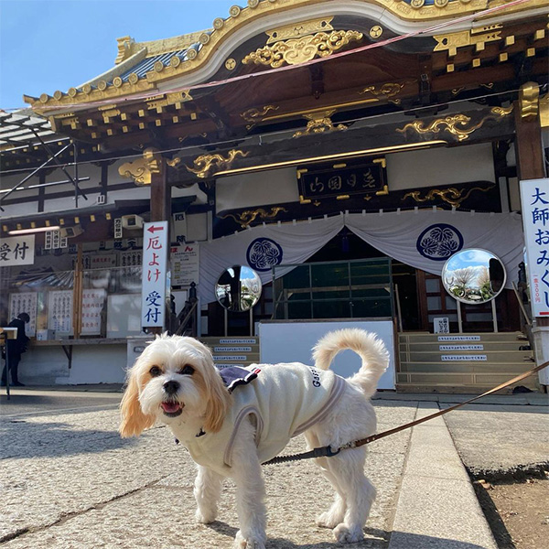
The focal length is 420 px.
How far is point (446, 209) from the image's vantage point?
10.5 metres

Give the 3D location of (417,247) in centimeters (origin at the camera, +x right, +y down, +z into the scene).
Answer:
(360, -68, 1068)

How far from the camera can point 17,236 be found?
39.1 ft

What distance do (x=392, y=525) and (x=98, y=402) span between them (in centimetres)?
642

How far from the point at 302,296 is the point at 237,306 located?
135 inches

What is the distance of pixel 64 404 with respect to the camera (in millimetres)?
7121

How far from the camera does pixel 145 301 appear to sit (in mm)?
9164

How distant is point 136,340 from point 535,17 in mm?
9240

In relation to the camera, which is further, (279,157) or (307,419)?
(279,157)

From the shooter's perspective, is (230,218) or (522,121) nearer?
(522,121)

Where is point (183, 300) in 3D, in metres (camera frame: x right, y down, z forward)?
(-2.66, 0.76, 12.41)

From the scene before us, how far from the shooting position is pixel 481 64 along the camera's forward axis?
7426mm

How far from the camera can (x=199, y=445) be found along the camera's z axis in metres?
2.02

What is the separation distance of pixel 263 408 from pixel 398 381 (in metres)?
6.97

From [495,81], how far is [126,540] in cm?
888

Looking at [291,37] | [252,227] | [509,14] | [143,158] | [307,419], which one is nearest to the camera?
[307,419]

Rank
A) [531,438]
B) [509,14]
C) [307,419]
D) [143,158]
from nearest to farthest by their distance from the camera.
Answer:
[307,419] → [531,438] → [509,14] → [143,158]

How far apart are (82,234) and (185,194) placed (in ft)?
9.70

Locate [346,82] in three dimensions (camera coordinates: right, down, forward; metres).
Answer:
(1.42, -3.80, 8.41)

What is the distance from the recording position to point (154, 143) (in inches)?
372

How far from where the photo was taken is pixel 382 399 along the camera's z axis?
704cm

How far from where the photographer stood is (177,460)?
11.2 feet
